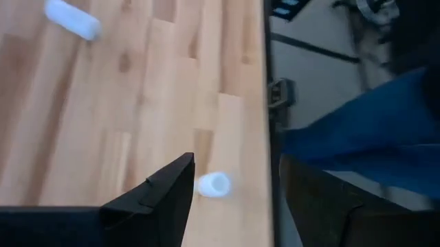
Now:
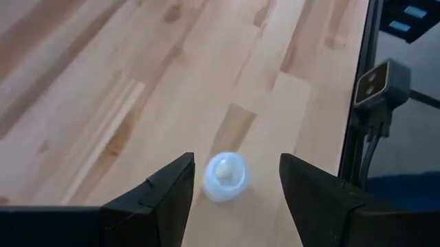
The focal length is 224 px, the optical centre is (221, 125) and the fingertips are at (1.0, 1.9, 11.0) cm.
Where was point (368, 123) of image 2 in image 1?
[278, 115]
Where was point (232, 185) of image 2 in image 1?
[220, 186]
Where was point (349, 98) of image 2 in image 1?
[264, 99]
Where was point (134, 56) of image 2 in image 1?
[110, 112]
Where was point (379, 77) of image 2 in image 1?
[279, 90]
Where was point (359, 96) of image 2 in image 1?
[270, 100]
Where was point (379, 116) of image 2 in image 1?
[282, 110]
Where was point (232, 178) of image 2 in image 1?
[220, 181]
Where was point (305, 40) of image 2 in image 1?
[229, 62]
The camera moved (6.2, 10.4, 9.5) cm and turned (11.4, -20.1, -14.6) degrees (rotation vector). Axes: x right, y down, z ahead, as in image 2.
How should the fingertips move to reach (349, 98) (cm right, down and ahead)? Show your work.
Match in image 1: (264, 99)
Lens distortion: small
Without the rotation = (264, 99) rotated by (-11.4, 20.1, 14.6) degrees = (355, 168)
Shift in y = 168 - 98 = 70 px
Pixels from centre = 168 - 125 = 43 px
Depth = (focal length · move down - pixels from centre · move ahead) / shift = (224 · 10.4 - 43 · 9.5) / 70 = (2329.6 - 408.5) / 70 = 1921.1 / 70 = 27.4 cm
Right of the camera ≈ 15.9 cm
Down from the camera ≈ -3.3 cm
Offset = (right, down, depth) - fingertips = (15.9, -3.3, 27.4) - (1.0, 1.9, 11.0) = (14.9, -5.2, 16.4) cm
If I closed now, would that point be between the fingertips? no
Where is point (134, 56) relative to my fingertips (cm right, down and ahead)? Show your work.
Match in image 1: (110, 112)
Lens distortion: small
Without the rotation = (110, 112) rotated by (-11.4, 20.1, 14.6) degrees = (197, 140)
Shift in y = 140 - 56 = 84 px
Pixels from centre = 140 - 125 = 15 px
Depth = (focal length · move down - pixels from centre · move ahead) / shift = (224 · 10.4 - 15 · 9.5) / 84 = (2329.6 - 142.5) / 84 = 2187.1 / 84 = 26.0 cm
Right of the camera = (x - centre x) · depth / focal length = (134 - 221) · 26.0 / 224 = -10.1 cm
Down from the camera = (y - centre y) · depth / focal length = (56 - 125) · 26.0 / 224 = -8.0 cm
Offset = (right, down, depth) - fingertips = (-10.1, -8.0, 26.0) - (1.0, 1.9, 11.0) = (-11.1, -9.9, 15.0) cm
If I closed now, would that point be between the fingertips? no
